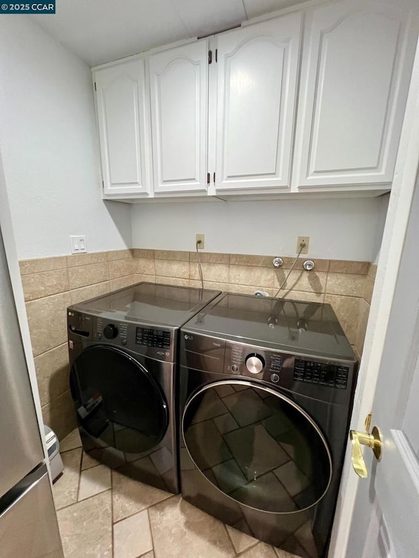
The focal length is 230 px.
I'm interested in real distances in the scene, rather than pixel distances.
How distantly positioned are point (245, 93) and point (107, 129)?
35.3 inches

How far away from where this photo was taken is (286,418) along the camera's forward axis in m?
0.86

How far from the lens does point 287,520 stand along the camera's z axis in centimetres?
98

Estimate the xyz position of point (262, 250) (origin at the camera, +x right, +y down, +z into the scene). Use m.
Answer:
(0.35, -0.19, 1.57)

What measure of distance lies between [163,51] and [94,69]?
496mm

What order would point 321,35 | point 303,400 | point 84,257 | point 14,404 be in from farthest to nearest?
point 84,257 > point 321,35 > point 303,400 > point 14,404

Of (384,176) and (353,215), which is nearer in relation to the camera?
(384,176)

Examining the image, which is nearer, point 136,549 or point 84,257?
point 136,549

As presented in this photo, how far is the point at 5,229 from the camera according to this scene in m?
0.46

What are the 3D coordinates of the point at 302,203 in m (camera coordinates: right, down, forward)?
(0.57, -0.46, 1.43)

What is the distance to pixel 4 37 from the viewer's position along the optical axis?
42.5 inches

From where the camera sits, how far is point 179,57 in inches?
48.8

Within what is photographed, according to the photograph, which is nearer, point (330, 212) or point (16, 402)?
point (16, 402)

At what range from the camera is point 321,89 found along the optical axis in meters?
1.04

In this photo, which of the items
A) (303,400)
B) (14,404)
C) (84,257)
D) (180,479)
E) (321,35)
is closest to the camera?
(14,404)

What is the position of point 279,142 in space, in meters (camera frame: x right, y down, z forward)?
(0.34, -0.67, 1.14)

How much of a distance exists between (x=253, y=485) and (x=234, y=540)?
0.37 m

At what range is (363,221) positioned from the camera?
1325 millimetres

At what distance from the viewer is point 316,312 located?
51.7 inches

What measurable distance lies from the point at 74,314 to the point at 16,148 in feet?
2.88

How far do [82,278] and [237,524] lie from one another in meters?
1.59

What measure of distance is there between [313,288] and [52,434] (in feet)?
5.17

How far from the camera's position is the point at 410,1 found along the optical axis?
2.90 feet
